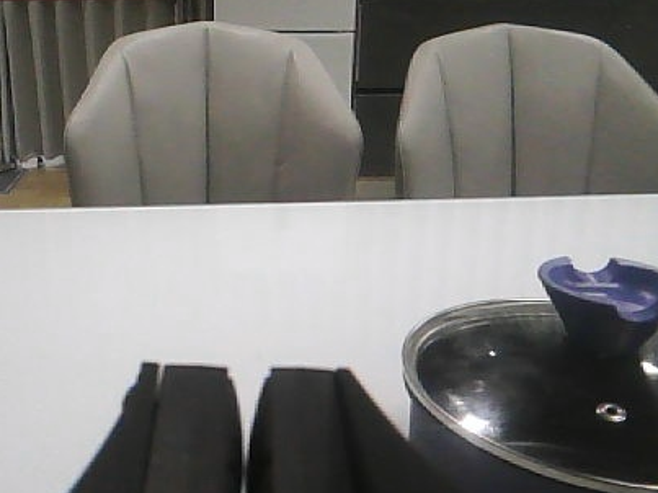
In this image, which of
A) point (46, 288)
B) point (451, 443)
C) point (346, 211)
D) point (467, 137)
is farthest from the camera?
point (467, 137)

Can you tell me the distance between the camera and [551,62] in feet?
4.66

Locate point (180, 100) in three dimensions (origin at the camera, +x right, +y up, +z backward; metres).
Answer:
(-0.253, 0.249, -1.345)

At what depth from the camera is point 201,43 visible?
1.38 m

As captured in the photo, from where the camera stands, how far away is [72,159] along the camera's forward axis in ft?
4.03

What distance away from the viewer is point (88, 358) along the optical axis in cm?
55.7

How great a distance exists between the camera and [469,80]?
54.80 inches

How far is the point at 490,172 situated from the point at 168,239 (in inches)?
30.33

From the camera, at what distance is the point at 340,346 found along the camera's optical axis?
592 millimetres

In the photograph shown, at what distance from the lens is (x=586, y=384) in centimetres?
34.9

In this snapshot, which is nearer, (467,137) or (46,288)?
(46,288)

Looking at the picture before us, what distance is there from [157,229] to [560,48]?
893 millimetres

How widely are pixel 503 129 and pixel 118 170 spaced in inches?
26.16

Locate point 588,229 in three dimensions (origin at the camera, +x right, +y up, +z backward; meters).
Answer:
(0.273, 0.019, -0.879)

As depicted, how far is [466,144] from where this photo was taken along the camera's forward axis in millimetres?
1392

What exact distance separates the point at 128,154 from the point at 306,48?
36.0 centimetres

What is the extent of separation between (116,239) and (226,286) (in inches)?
6.55

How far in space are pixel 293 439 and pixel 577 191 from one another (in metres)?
1.40

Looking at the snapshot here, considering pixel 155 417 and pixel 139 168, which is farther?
pixel 139 168

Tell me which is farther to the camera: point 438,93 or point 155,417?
point 438,93

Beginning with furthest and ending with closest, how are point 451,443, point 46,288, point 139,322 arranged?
point 46,288, point 139,322, point 451,443

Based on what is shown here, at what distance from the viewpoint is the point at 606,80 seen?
1.40 meters

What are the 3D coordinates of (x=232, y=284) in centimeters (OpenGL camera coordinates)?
(-8.4, -3.4, -69.7)
